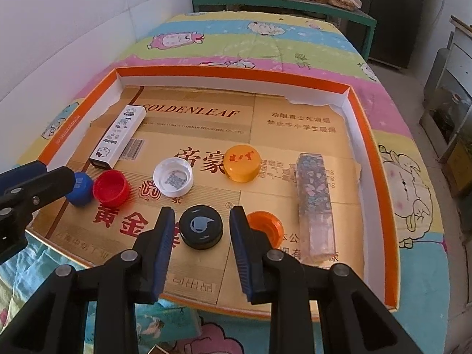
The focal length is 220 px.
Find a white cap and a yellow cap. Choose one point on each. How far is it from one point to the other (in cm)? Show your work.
White cap: pixel (173, 177), depth: about 17.5 cm
Yellow cap: pixel (241, 161), depth: about 17.2 cm
Difference across the image: about 5.5 cm
Depth difference = 17.5 - 17.2 = 0.3 cm
Straight-line distance = sqrt(difference across the image^2 + depth difference^2) = sqrt(5.5^2 + 0.3^2) = 5.5 cm
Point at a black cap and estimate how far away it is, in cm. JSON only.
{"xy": [201, 222], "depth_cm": 14.4}
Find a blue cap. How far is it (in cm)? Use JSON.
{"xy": [80, 196], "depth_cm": 16.8}
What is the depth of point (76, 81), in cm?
32.1
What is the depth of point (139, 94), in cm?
27.7
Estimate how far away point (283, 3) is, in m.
0.711
